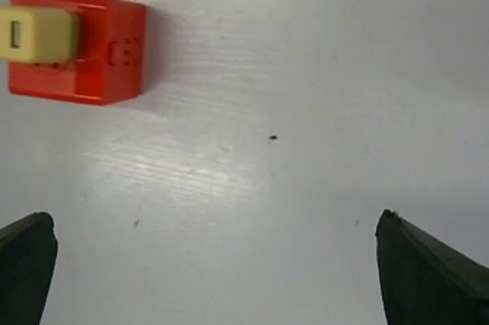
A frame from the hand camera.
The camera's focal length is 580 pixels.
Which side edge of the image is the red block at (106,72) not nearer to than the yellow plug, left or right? Left.
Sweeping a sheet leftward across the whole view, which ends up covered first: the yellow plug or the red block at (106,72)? The red block.
